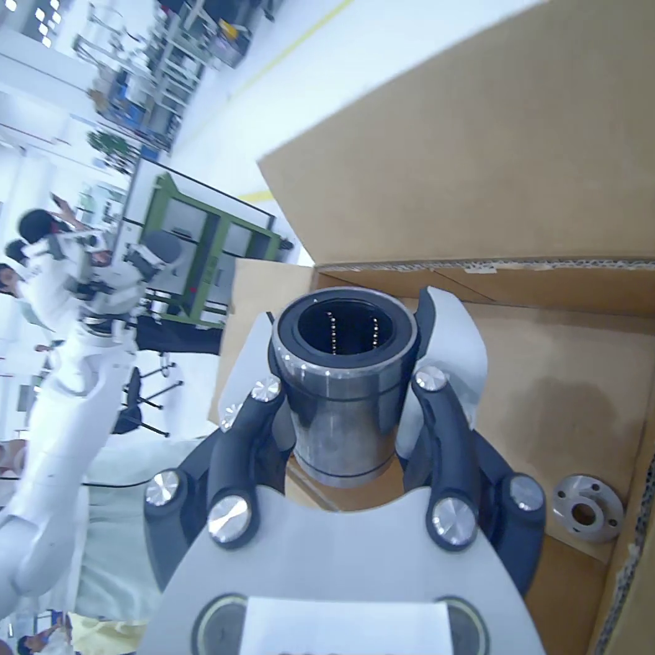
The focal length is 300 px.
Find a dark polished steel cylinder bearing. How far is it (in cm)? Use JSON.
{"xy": [340, 397], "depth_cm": 9.2}
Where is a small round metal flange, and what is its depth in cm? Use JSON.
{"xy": [586, 509], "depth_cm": 24.5}
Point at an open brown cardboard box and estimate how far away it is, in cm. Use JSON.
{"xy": [526, 185], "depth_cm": 14.5}
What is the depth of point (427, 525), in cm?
5.7
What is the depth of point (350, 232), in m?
0.257
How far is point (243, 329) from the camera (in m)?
0.376
